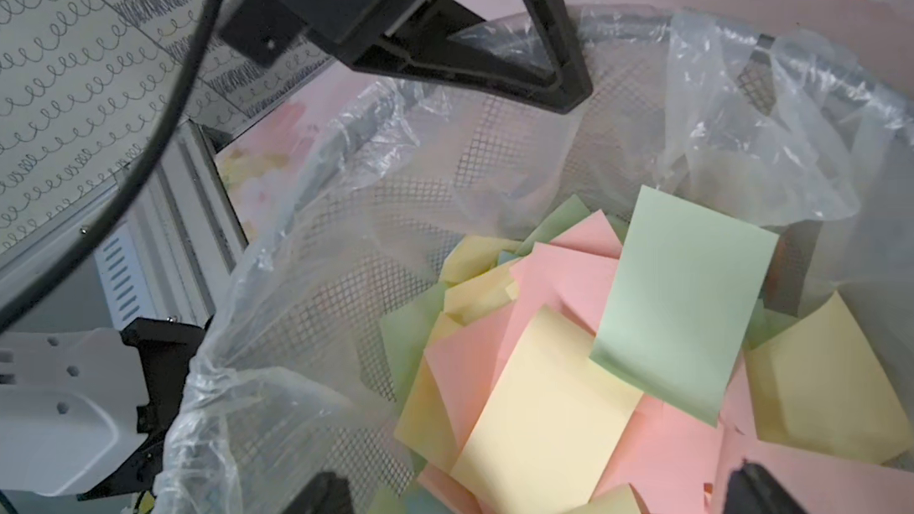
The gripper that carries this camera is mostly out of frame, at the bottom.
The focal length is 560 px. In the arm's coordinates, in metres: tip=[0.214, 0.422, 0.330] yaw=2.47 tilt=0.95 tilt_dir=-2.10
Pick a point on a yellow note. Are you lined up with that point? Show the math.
Yellow note: at (558, 408)
Going straight down, the gripper lands at: (604, 493)
Gap right in the picture: about -0.018 m
Gap up in the picture: about 0.029 m
Picture right, in the arm's axes = (cos(yaw), sin(yaw)) = (cos(2.47), sin(2.47)) = (-0.783, 0.622)
Picture up, in the arm's axes = (-sin(yaw), cos(yaw)) = (-0.622, -0.783)
Move = gap right * picture right + gap up * picture up = -0.018 * (-0.783, 0.622) + 0.029 * (-0.622, -0.783) = (-0.004, -0.034) m
Goal = tip + move = (0.214, 0.422) + (-0.004, -0.034) = (0.210, 0.388) m
Distance to move = sqrt((-0.004)^2 + (-0.034)^2) = 0.034 m
Lined up (within 0.02 m)? 0.034 >= 0.02, so no
